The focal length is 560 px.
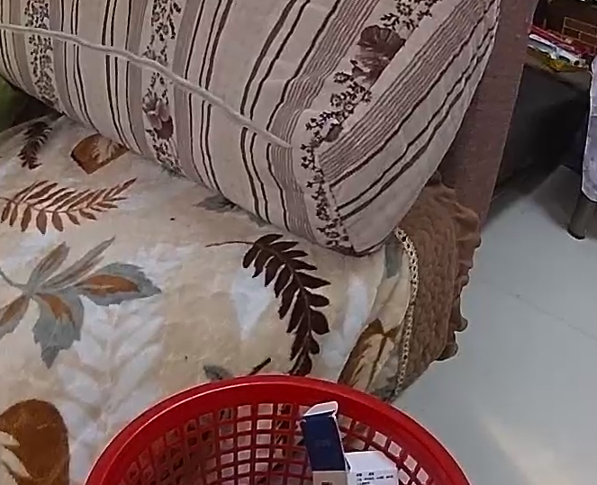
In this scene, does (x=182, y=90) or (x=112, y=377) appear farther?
(x=182, y=90)

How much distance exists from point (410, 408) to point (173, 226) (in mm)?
599

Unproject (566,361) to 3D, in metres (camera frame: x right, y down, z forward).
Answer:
(0.596, 0.235, 1.101)

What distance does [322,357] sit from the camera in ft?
1.47

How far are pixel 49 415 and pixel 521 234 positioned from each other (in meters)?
1.59

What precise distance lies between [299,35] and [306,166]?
0.355 ft

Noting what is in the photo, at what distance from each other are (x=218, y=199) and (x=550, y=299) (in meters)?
1.05

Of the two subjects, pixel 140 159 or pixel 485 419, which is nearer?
pixel 140 159

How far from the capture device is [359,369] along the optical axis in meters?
0.51

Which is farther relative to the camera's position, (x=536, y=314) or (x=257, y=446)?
(x=536, y=314)

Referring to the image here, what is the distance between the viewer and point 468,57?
1.367 feet

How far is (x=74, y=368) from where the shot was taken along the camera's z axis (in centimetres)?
33.7

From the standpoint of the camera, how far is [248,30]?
1.486 feet

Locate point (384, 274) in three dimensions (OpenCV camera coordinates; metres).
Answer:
(0.081, 0.029, 0.518)

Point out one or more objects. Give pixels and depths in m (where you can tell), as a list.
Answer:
- striped cushion [240,32]: 0.459 m
- red mesh basket [186,455]

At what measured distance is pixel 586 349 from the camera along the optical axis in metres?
1.15

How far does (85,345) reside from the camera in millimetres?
357

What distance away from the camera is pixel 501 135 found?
0.78m
